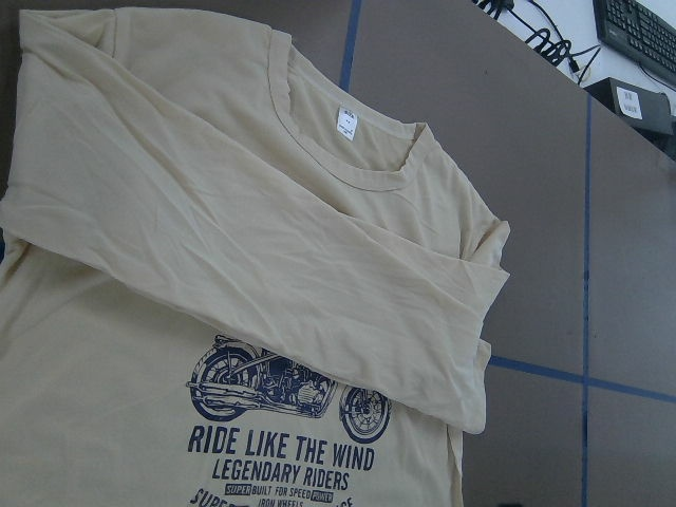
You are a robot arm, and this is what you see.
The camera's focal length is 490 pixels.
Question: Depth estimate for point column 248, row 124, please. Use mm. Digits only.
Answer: 377

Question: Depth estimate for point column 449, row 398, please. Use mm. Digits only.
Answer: 427

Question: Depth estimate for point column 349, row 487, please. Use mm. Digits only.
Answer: 380

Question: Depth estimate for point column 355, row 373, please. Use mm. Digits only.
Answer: 387

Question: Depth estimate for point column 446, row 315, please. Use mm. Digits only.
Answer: 444

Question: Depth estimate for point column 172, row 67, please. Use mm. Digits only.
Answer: 349

